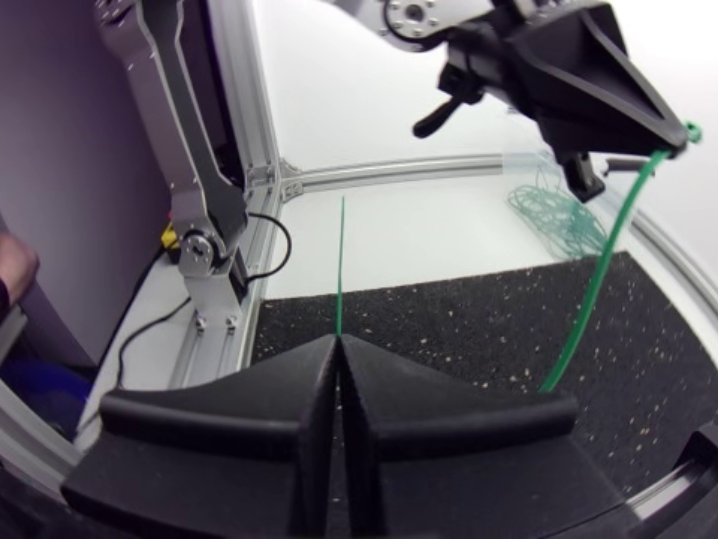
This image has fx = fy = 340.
<question>Need the farther of the spot at pixel (563, 126) and the spot at pixel (121, 259) from the camera.</question>
<answer>the spot at pixel (121, 259)</answer>
<question>Need the farther of the spot at pixel (172, 110) and the spot at pixel (156, 330) from the camera.</question>
<answer>the spot at pixel (156, 330)</answer>
<question>Need the farther of the spot at pixel (603, 403) and the spot at pixel (401, 92) from the camera.</question>
<answer>the spot at pixel (401, 92)</answer>
<question>Is it more than 20 cm from the camera to the spot at pixel (569, 89)? Reply YES or NO.</question>
<answer>NO</answer>
<question>How long would a straight line from the spot at pixel (121, 259) to the spot at pixel (172, 110) be, in cm?</question>
<answer>158.8 cm</answer>
